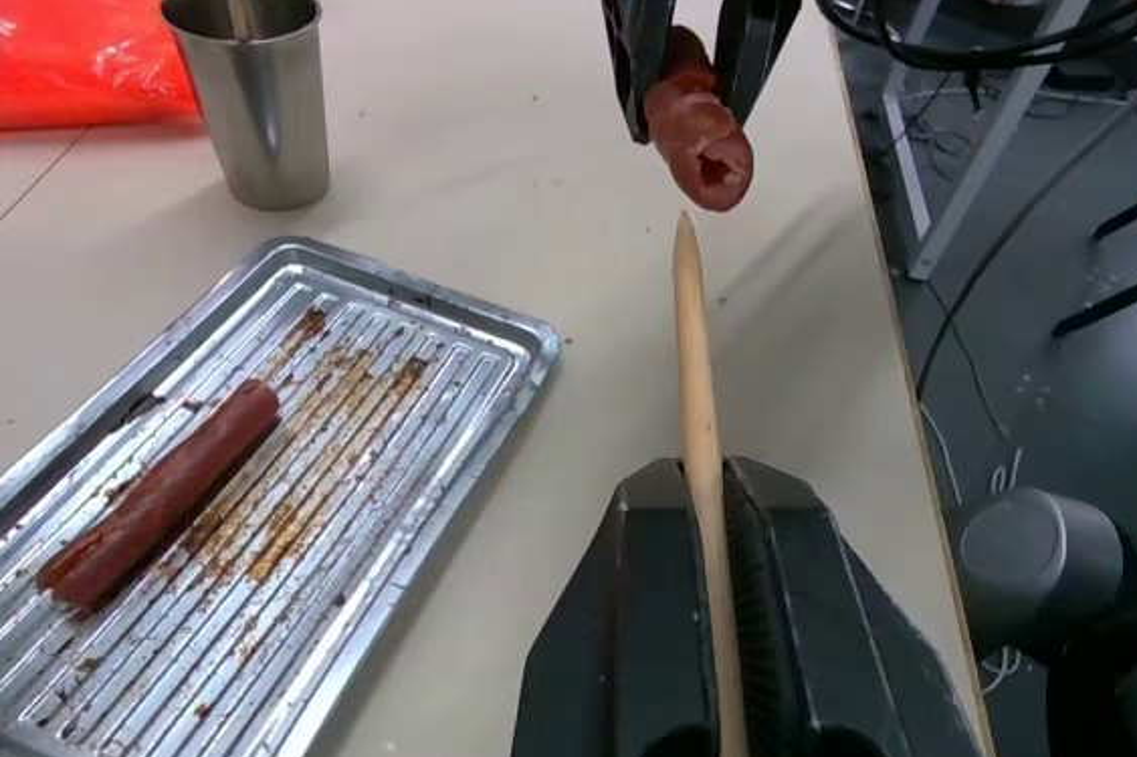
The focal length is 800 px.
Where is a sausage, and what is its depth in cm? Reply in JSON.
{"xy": [83, 576], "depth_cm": 23.2}
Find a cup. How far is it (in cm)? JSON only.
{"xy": [253, 95], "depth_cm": 33.0}
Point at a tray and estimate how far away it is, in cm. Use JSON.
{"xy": [158, 717], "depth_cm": 22.1}
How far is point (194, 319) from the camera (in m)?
0.313
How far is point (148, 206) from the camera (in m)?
0.368
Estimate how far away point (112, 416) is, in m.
0.281
